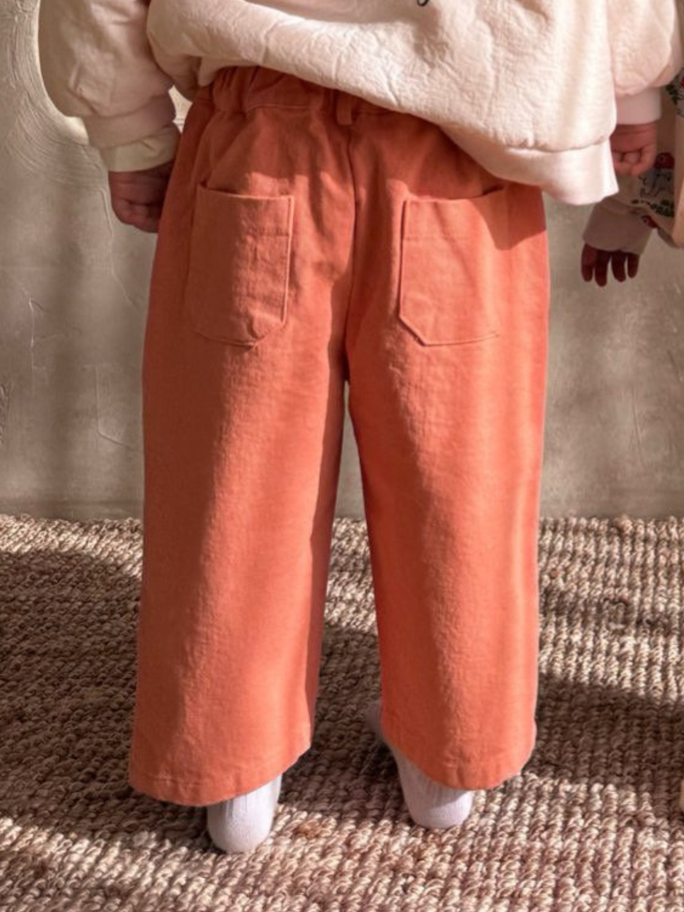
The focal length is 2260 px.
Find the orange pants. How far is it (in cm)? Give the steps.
Pixel: (266, 423)
Opposite edges: (283, 768), (343, 95)
Size in the image = sqrt((343 - 283)**2 + (768 - 95)**2) = 676 px
Real size ~ 44.2 cm
Distance = focal length * real size / size in the image = 2260 * 44.2 / 676 = 147.8 cm
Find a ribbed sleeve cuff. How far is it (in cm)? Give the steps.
Pixel: (130, 123)
Opposite edges: (87, 137), (175, 109)
Size in the image = sqrt((175 - 87)**2 + (137 - 109)**2) = 92 px
Real size ~ 6.0 cm
Distance = focal length * real size / size in the image = 2260 * 6.0 / 92 = 147.4 cm
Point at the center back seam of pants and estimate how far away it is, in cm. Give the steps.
Pixel: (353, 253)
Opposite edges: (349, 386), (354, 118)
Size in the image = sqrt((354 - 349)**2 + (386 - 118)**2) = 268 px
Real size ~ 17.0 cm
Distance = focal length * real size / size in the image = 2260 * 17.0 / 268 = 143.4 cm
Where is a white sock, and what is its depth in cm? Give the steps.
Pixel: (423, 788)
Opposite edges: (366, 710), (455, 825)
Size in the image = sqrt((455 - 366)**2 + (825 - 710)**2) = 145 px
Real size ~ 10.2 cm
Distance = focal length * real size / size in the image = 2260 * 10.2 / 145 = 159.0 cm
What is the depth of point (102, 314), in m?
2.166
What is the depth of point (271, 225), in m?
1.415
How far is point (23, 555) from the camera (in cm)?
210.9
